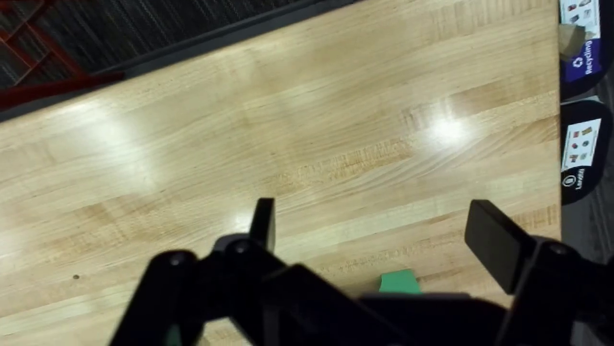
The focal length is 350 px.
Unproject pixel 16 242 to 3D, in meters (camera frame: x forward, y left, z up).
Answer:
(0.384, 0.318, -0.076)

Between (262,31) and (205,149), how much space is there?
3.082 feet

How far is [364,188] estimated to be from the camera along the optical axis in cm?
37.3

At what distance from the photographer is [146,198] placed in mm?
368

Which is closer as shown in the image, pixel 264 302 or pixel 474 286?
pixel 264 302

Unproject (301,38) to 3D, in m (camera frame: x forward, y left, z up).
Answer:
(0.311, 0.005, 0.119)

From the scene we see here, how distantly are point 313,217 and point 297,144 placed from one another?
0.282 ft

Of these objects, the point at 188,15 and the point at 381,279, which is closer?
the point at 381,279

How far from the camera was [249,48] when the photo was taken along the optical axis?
1.027ft

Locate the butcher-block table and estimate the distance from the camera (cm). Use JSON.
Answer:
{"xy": [364, 202], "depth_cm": 37.9}

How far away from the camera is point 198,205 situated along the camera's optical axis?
373mm

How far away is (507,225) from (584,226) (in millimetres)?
1860

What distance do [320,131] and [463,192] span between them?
0.560ft

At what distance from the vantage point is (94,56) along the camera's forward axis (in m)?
1.188

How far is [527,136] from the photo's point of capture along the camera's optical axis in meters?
0.357

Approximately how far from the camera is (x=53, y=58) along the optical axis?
110.7cm

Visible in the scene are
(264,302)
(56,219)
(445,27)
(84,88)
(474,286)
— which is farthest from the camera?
(84,88)

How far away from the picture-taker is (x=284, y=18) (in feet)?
3.802
